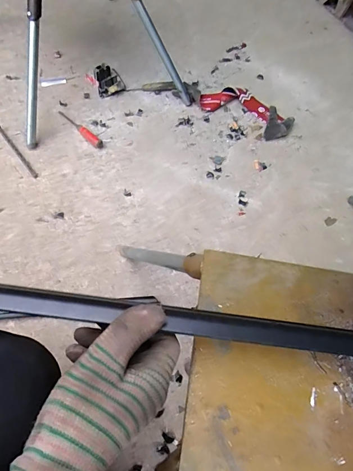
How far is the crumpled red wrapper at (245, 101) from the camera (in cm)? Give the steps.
Opposite edges: (200, 95), (269, 108)
Physical size across the view ≈ 23.1 cm
Apparent size = √((269 − 200)² + (108 − 95)²) = 70 px
Focal length ≈ 330 px
Depth = focal length × physical size / apparent size = 330 × 23.1 / 70 = 108.9 cm
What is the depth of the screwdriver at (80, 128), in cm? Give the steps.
Opposite edges: (58, 112), (103, 147)
Physical size across the view ≈ 16.8 cm
Apparent size = √((103 − 58)² + (147 − 112)²) = 57 px
Depth = focal length × physical size / apparent size = 330 × 16.8 / 57 = 97.3 cm
